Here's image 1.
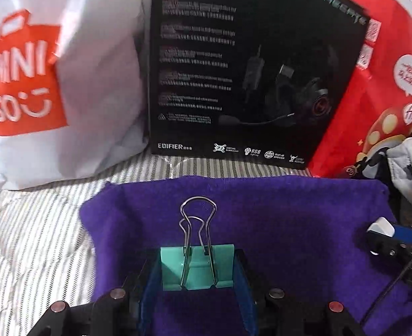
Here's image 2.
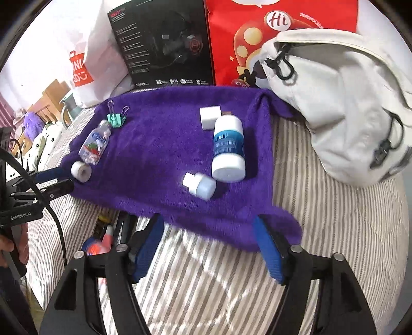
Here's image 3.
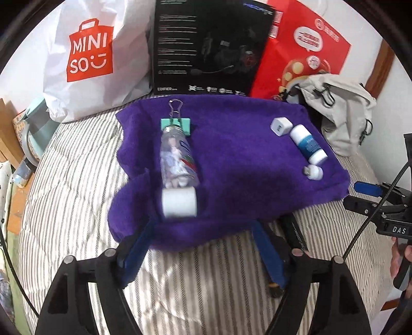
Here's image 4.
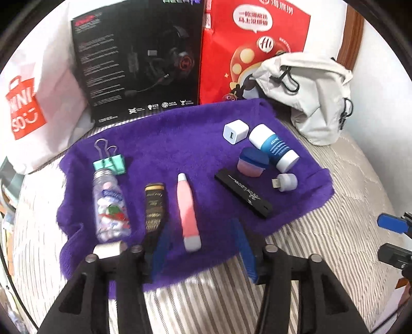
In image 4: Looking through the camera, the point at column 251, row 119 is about 26.3cm away.
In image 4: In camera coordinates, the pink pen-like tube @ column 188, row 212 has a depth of 16.1cm.
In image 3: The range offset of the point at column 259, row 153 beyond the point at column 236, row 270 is 8.5cm.
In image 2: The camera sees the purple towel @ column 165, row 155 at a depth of 21.2cm.
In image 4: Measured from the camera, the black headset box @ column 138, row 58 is 18.1cm away.
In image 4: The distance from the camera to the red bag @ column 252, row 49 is 19.3cm.
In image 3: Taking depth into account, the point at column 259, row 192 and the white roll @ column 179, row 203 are 10.7cm apart.
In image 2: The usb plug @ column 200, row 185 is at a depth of 16.0cm.
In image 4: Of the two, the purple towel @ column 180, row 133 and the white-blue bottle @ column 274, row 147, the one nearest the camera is the white-blue bottle.
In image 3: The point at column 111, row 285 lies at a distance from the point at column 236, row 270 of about 13.2cm.
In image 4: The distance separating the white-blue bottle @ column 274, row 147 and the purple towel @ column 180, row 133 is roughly 14.3cm.
